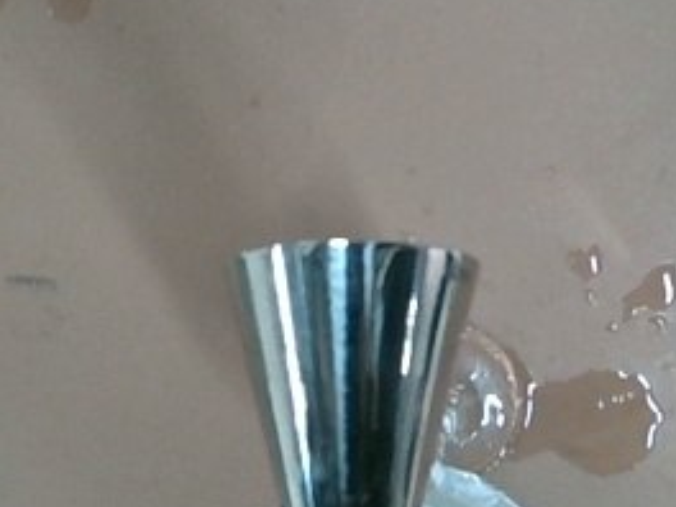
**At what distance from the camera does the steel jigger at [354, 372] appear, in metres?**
roughly 0.140 m

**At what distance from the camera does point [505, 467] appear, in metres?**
roughly 0.386 m

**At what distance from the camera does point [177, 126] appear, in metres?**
roughly 0.367 m

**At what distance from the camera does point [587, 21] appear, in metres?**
roughly 0.339 m

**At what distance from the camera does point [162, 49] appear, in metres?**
roughly 0.360 m

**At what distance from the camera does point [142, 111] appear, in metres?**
roughly 0.367 m

